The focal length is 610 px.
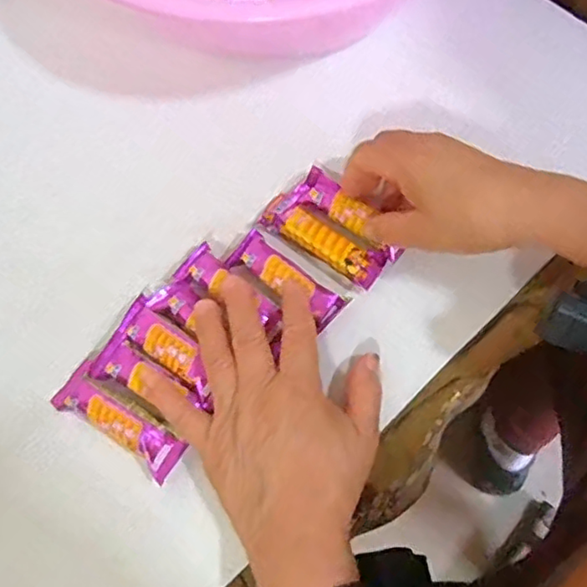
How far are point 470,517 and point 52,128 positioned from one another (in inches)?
27.68

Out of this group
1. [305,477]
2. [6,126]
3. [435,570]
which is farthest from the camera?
[435,570]

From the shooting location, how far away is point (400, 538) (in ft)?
2.597

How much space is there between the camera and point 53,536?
0.373 m

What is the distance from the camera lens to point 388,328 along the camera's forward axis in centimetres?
40.0

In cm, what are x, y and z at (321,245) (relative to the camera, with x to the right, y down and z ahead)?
(1.9, -3.2, 40.9)

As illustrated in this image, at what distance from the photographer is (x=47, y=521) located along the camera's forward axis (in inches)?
14.82

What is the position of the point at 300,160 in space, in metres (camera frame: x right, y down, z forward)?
(0.006, -0.108, 0.490)

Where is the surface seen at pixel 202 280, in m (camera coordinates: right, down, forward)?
(-0.060, -0.009, 0.410)

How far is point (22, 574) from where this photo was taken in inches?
14.40

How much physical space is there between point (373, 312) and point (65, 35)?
13.31 inches

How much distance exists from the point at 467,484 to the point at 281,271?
0.586m

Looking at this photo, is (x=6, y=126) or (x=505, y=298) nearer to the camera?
(x=505, y=298)

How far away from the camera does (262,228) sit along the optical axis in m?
0.429

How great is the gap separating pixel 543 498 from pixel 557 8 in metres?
0.632

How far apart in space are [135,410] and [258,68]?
277mm

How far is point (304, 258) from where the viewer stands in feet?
1.396

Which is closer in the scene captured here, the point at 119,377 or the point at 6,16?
the point at 119,377

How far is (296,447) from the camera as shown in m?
0.342

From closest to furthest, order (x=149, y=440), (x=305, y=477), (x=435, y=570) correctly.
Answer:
(x=305, y=477)
(x=149, y=440)
(x=435, y=570)

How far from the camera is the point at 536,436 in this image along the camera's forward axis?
0.728 m

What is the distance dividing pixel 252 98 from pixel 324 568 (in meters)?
0.342

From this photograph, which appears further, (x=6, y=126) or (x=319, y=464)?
(x=6, y=126)
